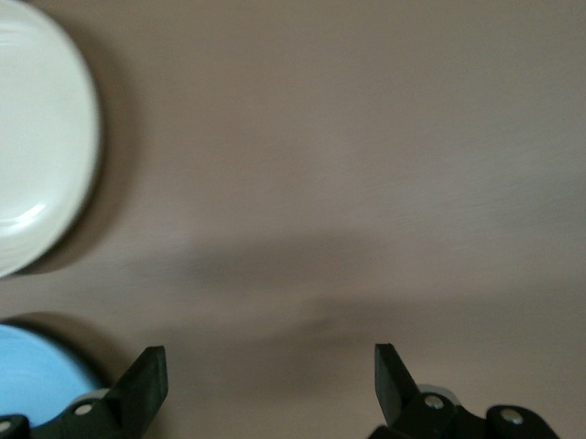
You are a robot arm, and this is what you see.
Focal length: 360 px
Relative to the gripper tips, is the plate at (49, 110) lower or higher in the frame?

The plate at (49, 110) is higher in the frame.

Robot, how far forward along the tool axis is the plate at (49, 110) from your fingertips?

Still 3.9in.

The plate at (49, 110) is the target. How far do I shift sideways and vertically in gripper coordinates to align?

Move the gripper 6.3in left and 5.0in up.

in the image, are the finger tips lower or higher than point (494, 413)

In the image, the finger tips appear higher than point (494, 413).

